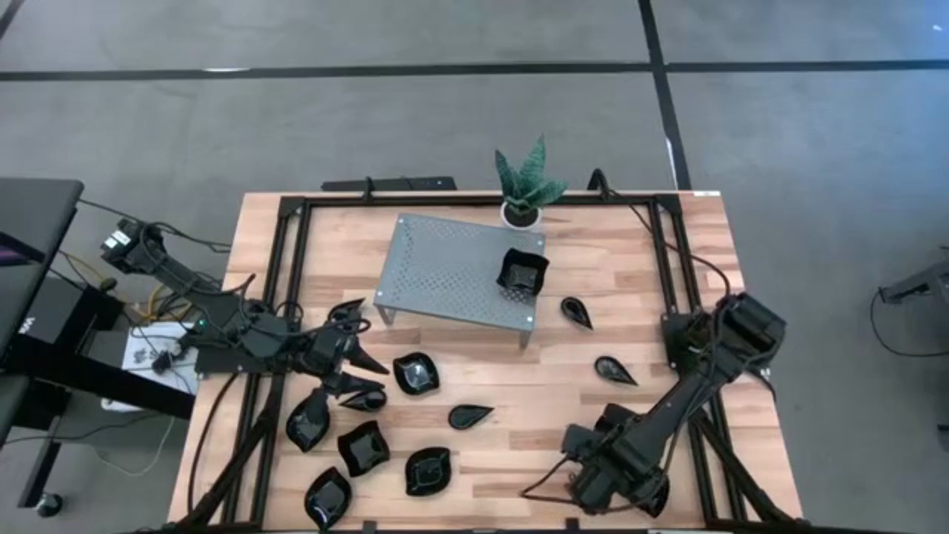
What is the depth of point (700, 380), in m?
0.64
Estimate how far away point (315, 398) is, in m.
0.70
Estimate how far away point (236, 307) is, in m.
0.74
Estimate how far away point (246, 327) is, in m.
0.67
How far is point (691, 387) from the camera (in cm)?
64.1
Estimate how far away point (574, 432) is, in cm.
84.0
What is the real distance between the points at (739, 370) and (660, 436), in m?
0.14
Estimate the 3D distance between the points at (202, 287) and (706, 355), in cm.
75.5
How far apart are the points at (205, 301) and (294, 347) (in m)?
0.16
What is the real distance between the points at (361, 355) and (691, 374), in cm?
49.7
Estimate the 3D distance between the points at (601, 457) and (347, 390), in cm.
41.0
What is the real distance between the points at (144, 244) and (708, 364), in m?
0.85
